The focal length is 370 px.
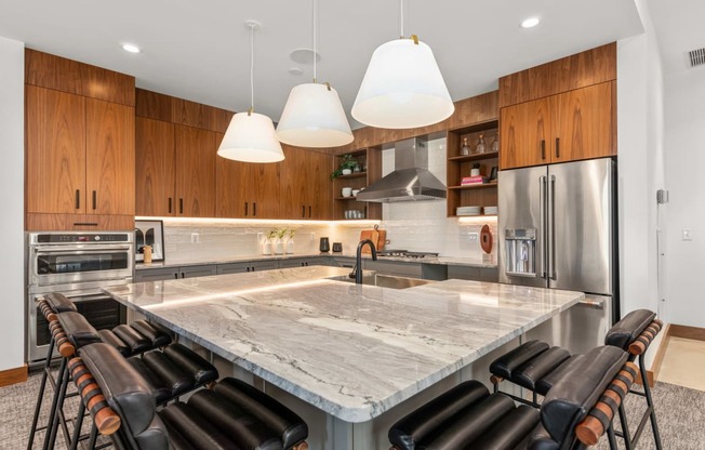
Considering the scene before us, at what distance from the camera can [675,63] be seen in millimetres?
3916

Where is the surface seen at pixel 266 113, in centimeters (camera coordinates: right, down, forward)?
(-108, -141, 472)

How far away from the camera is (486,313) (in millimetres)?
1524

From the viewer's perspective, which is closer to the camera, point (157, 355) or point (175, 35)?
point (157, 355)

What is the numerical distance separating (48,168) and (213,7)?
2.02m

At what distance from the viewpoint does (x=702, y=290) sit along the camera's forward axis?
404cm

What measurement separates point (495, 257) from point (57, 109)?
14.7 feet

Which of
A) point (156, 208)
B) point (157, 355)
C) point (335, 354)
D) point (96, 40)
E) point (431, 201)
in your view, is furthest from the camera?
point (431, 201)

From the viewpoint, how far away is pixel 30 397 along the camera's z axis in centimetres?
271

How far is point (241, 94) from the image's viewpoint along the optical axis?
13.4 ft

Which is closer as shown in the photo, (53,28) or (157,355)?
(157,355)

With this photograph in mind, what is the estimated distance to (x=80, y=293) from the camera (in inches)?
129

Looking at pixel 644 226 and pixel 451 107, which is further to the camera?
pixel 644 226

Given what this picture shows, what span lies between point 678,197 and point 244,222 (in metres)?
5.18

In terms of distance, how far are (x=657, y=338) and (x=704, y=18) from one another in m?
2.70

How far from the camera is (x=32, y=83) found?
309 cm

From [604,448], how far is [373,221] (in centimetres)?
383

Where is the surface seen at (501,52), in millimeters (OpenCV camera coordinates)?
(1254, -1455, 3158)

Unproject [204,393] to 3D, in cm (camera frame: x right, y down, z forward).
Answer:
(-48, 55, 122)

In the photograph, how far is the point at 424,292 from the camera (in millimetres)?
1963

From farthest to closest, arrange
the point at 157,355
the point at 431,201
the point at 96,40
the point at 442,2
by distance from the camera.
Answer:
the point at 431,201
the point at 96,40
the point at 442,2
the point at 157,355

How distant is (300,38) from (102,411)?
281 cm

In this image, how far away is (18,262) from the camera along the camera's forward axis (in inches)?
118
